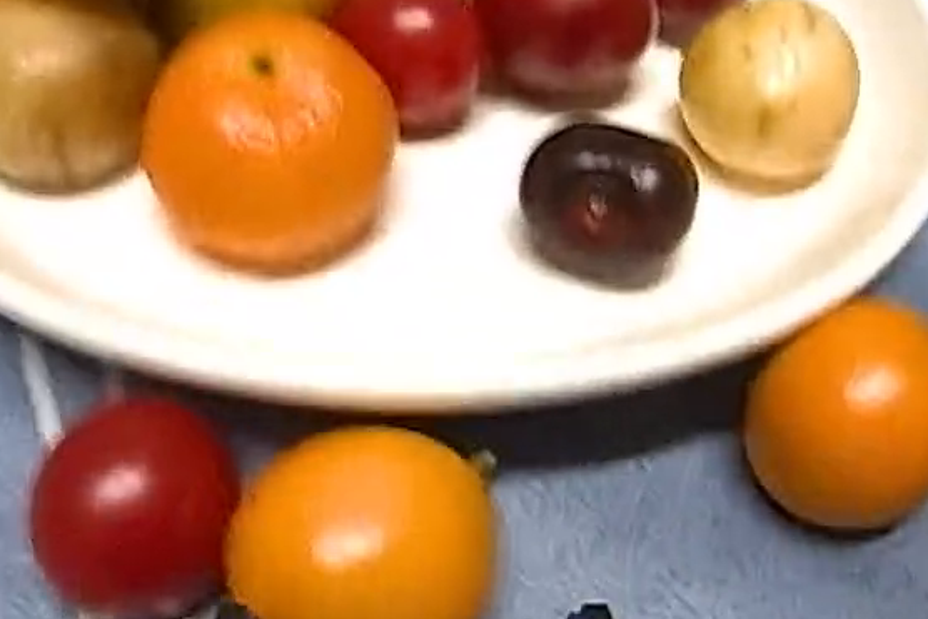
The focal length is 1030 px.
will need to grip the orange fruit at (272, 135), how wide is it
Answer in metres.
0.042 m

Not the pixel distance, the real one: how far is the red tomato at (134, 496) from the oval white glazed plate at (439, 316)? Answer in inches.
2.7 in

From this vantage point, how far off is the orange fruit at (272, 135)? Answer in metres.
0.164 m

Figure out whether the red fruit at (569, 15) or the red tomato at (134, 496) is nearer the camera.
the red tomato

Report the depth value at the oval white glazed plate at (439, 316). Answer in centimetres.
18.0 cm

